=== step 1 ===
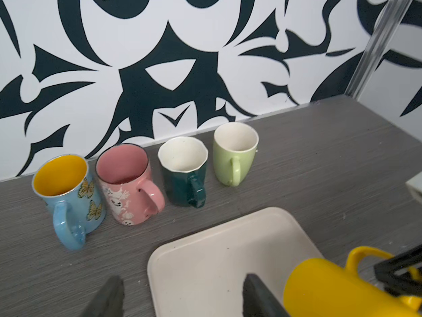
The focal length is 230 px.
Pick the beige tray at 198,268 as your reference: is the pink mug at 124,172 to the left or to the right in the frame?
left
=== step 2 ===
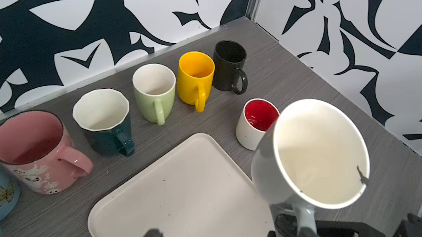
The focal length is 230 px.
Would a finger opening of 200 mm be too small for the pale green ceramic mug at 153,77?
nope
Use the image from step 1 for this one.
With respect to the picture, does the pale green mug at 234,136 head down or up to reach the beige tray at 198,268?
down
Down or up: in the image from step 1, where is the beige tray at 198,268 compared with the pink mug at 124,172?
down
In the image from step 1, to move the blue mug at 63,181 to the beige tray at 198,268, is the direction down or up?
down
